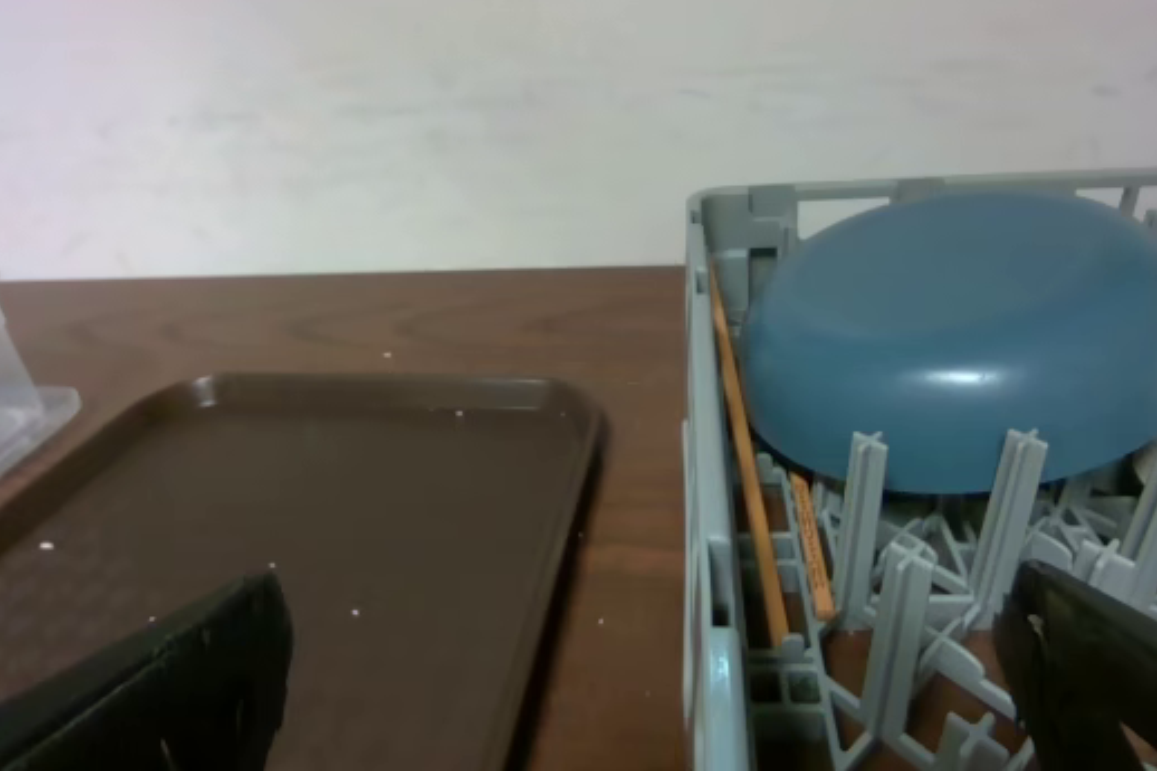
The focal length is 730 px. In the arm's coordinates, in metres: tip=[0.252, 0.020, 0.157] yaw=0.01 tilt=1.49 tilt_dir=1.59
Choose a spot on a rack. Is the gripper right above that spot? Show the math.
Rack: pixel (711, 615)
Where the gripper would land: below the picture
Gap right in the picture ≈ 0.014 m
Gap up in the picture ≈ 0.061 m
Picture right, in the arm's axes = (cos(yaw), sin(yaw)) = (cos(0.01), sin(0.01)) = (1.000, 0.010)
Picture up, in the arm's axes = (-sin(yaw), cos(yaw)) = (-0.010, 1.000)
Move = gap right × picture right + gap up × picture up = 0.014 × (1.000, 0.010) + 0.061 × (-0.010, 1.000) = (0.013, 0.061) m
New position = tip + move = (0.252, 0.020) + (0.013, 0.061) = (0.265, 0.081) m
Length of the move = √(0.013² + 0.061²) = 0.062 m
Lined up (within 0.02 m)? 0.062 ≥ 0.02, so no
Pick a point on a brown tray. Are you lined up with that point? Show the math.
Brown tray: pixel (327, 503)
Where the gripper would land: below the picture
Gap right in the picture ≈ -0.173 m
Gap up in the picture ≈ 0.226 m
Picture right, in the arm's axes = (cos(yaw), sin(yaw)) = (cos(0.01), sin(0.01)) = (1.000, 0.010)
Picture up, in the arm's axes = (-sin(yaw), cos(yaw)) = (-0.010, 1.000)
Move = gap right × picture right + gap up × picture up = -0.173 × (1.000, 0.010) + 0.226 × (-0.010, 1.000) = (-0.175, 0.224) m
New position = tip + move = (0.252, 0.020) + (-0.175, 0.224) = (0.077, 0.244) m
Length of the move = √((-0.175)² + 0.224²) = 0.284 m
Lined up (within 0.02 m)? 0.284 ≥ 0.02, so no
